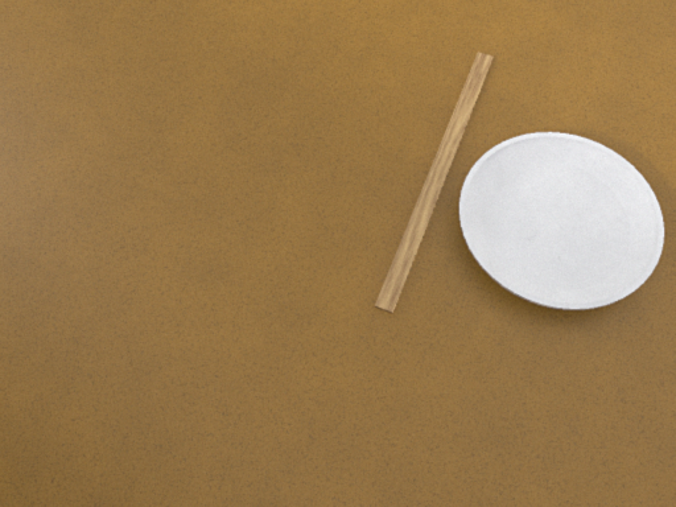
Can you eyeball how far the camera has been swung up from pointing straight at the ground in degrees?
25°
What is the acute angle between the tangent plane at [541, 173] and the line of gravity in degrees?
90°
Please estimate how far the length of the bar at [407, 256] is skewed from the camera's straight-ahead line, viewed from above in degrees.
25°
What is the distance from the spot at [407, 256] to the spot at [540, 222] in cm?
12.1 cm
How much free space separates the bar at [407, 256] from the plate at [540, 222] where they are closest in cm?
2.1 cm
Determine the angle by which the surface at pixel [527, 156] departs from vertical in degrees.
66°
